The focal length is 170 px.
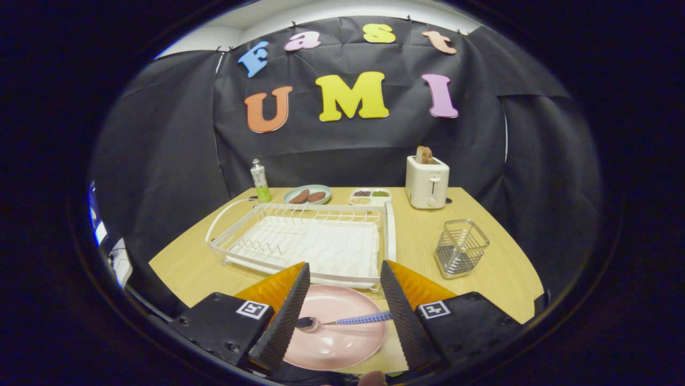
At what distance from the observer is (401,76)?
627mm

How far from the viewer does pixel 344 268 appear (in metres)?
0.33

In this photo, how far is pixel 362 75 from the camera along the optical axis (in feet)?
2.14

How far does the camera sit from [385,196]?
26.66 inches

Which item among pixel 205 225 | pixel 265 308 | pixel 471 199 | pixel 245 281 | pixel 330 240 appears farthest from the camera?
pixel 471 199

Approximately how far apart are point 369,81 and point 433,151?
524 millimetres

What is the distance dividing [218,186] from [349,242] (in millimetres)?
958

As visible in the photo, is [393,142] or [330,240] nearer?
[330,240]

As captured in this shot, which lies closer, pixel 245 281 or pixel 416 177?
pixel 245 281

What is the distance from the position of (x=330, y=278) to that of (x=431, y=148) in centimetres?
81.9

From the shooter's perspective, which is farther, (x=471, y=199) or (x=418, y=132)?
(x=418, y=132)

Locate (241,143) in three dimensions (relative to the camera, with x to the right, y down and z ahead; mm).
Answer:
(-628, -367, 834)

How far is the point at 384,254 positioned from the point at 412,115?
0.74 m

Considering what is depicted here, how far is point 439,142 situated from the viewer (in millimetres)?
754

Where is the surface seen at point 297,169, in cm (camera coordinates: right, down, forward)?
(-26.6, -17.3, 88.8)

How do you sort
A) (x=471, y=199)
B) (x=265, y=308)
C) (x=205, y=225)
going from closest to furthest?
(x=265, y=308), (x=205, y=225), (x=471, y=199)

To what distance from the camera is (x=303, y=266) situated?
0.13 m

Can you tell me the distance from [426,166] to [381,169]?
355mm

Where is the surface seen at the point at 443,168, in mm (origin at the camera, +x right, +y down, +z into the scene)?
(309, -108, 484)

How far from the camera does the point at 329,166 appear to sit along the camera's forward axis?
86.7 centimetres

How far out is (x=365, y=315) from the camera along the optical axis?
19.9 cm

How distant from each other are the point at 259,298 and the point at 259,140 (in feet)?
3.21

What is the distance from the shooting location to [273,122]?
2.580 ft
